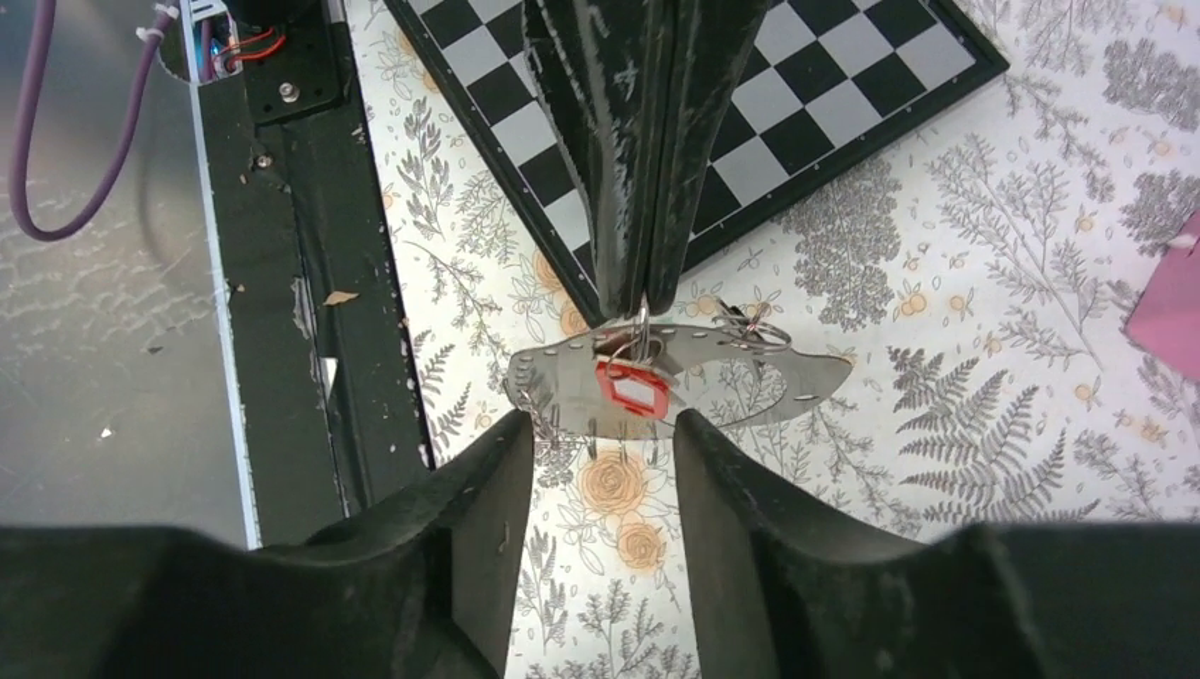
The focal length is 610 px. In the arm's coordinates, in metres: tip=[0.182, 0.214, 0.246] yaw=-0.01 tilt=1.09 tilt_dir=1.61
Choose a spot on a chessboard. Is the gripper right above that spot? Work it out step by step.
Chessboard: at (863, 64)
Where the gripper would land: (646, 454)
Error right in the picture ≈ 0.147 m
Error up in the picture ≈ 0.247 m
Picture right, in the arm's axes = (cos(yaw), sin(yaw)) = (cos(-0.01), sin(-0.01)) = (1.000, -0.010)
Picture up, in the arm's axes = (-sin(yaw), cos(yaw)) = (0.010, 1.000)
Move = error right × picture right + error up × picture up = 0.147 × (1.000, -0.010) + 0.247 × (0.010, 1.000) = (0.149, 0.246) m
Goal = tip + move = (0.182, 0.214) + (0.149, 0.246) = (0.331, 0.460) m
Distance to move = √(0.149² + 0.246²) = 0.288 m
Lined up (within 0.02 m)? 0.288 ≥ 0.02, so no
